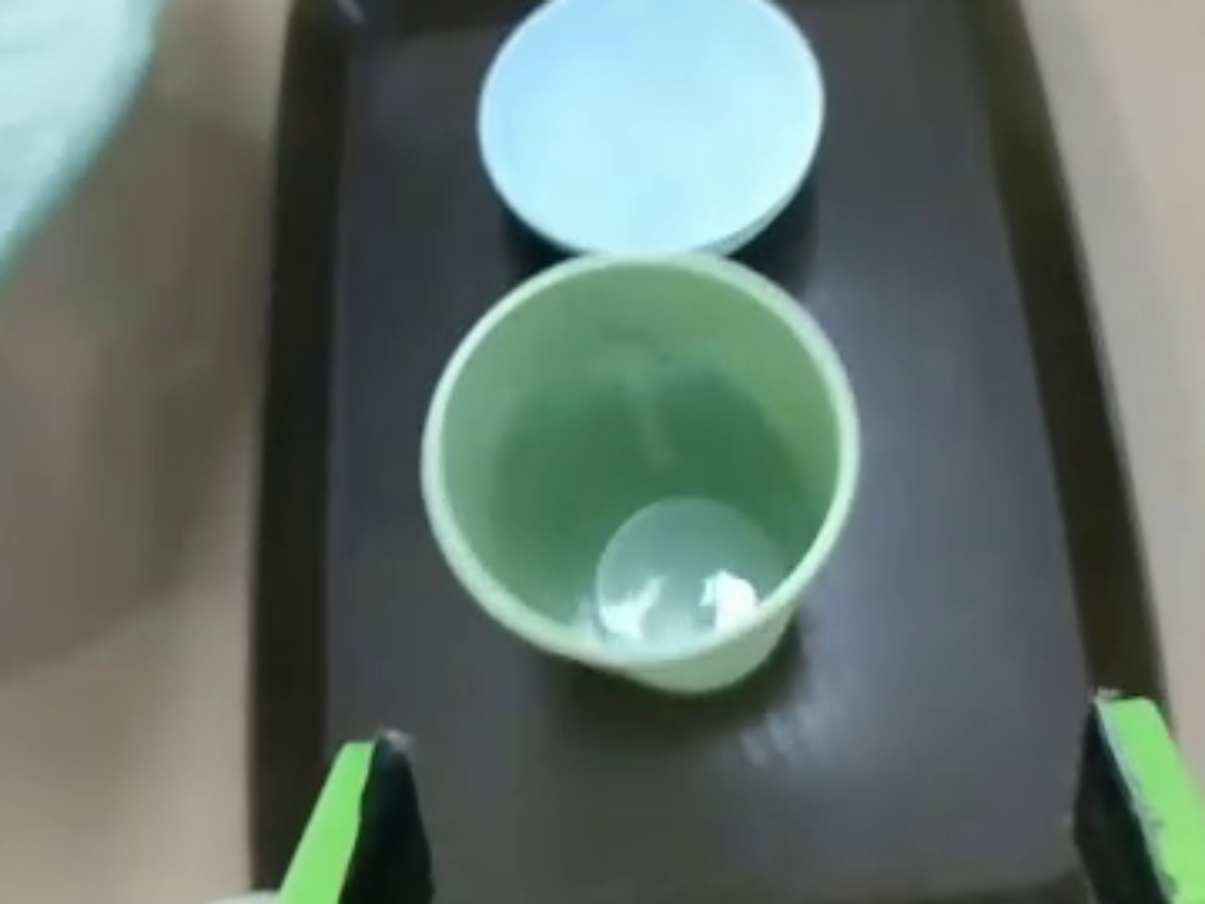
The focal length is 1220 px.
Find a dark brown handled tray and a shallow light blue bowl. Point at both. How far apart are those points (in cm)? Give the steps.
Dark brown handled tray: at (1052, 376), depth ~ 40.1 cm
Shallow light blue bowl: at (651, 115), depth ~ 39.7 cm
Offset in the image plane ~ 16.2 cm
Depth offset = 40.1 - 39.7 = 0.4 cm
Distance = sqrt(offset in the image plane**2 + depth offset**2) = sqrt(16.2**2 + 0.4**2) = 16.2 cm
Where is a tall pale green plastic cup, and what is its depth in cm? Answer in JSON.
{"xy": [644, 470], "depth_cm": 36.7}
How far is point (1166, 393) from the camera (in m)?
0.41
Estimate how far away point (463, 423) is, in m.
0.26
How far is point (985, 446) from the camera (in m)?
0.40
